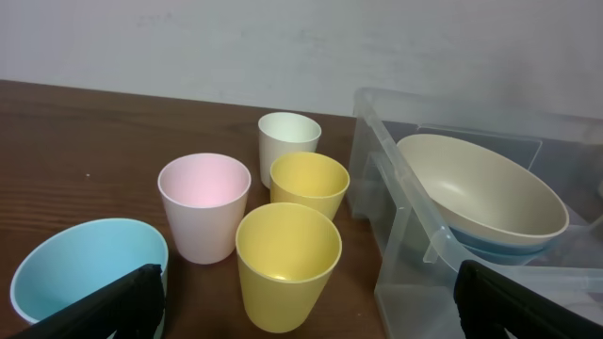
[request] Which way does the blue cup at (101, 249) slide in the picture if it's pulled toward the white cup at (289, 131), right or left?
[reply] right
[request] If the robot must leave behind whichever item appears nearer the bottom of the photo, which of the pink cup at (203, 182) or the blue cup at (101, 249) does it take?
[reply] the pink cup
[request] Moving from the pink cup at (203, 182) to the blue cup at (101, 249), does the horizontal pixel coordinate increase?
[reply] no
[request] In standard image coordinates, where y grows downward, which of the white cup at (289, 131) or the pink cup at (203, 182) has the larger y value?
[reply] the pink cup
[request] Sorting objects by depth in ascending order, with depth measured from the camera, which comes last, the white cup at (289, 131) or the blue cup at (101, 249)?
[reply] the white cup
[request] Which side of the gripper, from the camera's view, would a correct description put the pink cup at (203, 182) on, left or right?
[reply] left
